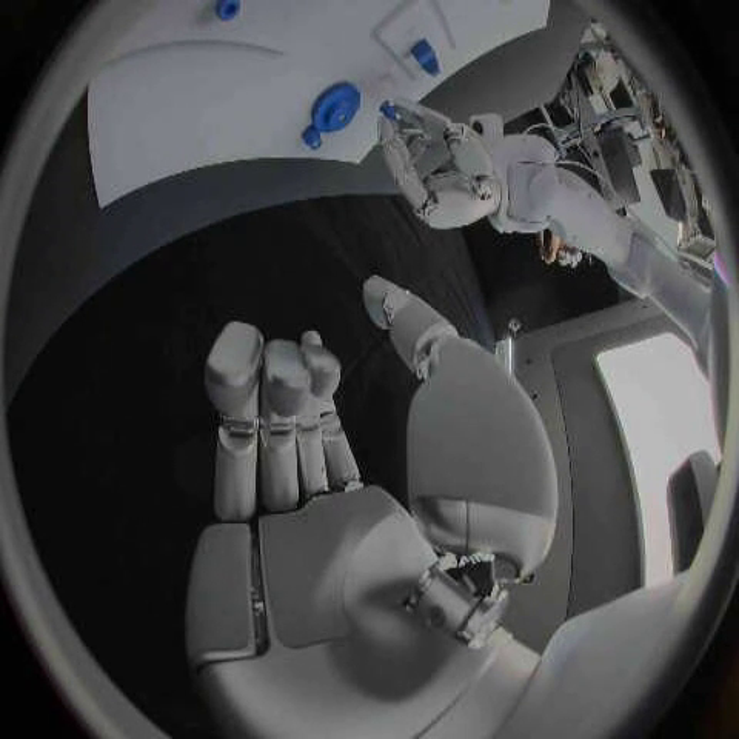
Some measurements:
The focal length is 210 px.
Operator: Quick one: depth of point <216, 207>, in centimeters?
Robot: 20cm
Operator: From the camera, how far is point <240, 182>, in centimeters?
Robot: 19cm
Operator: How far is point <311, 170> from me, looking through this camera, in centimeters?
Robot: 27cm
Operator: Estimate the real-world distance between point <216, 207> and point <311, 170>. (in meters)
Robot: 0.16m
